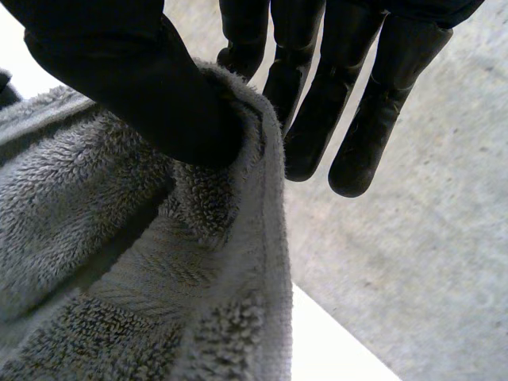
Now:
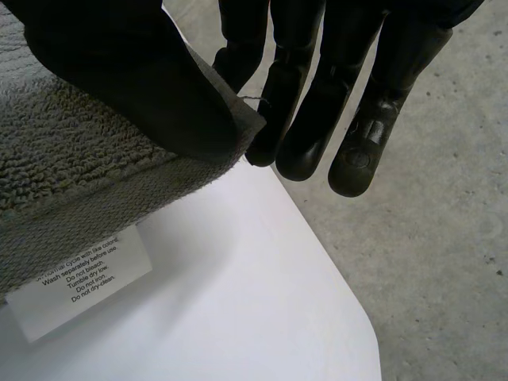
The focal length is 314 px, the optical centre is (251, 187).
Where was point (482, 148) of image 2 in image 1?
[451, 240]
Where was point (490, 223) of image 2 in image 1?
[482, 294]
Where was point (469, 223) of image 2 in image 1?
[467, 298]
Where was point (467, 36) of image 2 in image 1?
[407, 168]
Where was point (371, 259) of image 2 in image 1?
[403, 345]
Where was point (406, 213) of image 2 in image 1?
[415, 301]
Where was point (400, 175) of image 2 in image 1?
[400, 273]
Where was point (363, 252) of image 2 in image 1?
[395, 340]
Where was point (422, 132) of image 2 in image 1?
[403, 238]
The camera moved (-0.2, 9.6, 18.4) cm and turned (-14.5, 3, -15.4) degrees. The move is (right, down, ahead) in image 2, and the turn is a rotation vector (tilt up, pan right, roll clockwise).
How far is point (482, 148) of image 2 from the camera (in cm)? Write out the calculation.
Match in image 1: (451, 240)
Lens distortion: small
Corrected for the turn = (451, 240) rotated by (14.5, -3, 15.4) degrees = (414, 207)
Disparity in x = 414 - 482 = -68 px
Pixels from centre = 414 - 251 = 163 px
Depth = (focal length × move right - pixels from centre × move ahead) / disparity = (314 × (-0.2) - 163 × 18.4) / (-68) = (-62.8 - 2999.2) / (-68) = -3062 / (-68) = 45.0 cm
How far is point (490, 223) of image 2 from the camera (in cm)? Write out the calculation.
Match in image 1: (482, 294)
Lens distortion: small
Corrected for the turn = (482, 294) rotated by (14.5, -3, 15.4) degrees = (420, 258)
Disparity in x = 420 - 490 = -70 px
Pixels from centre = 420 - 251 = 169 px
Depth = (focal length × move right - pixels from centre × move ahead) / disparity = (314 × (-0.2) - 169 × 18.4) / (-70) = (-62.8 - 3109.6) / (-70) = -3172.4 / (-70) = 45.3 cm
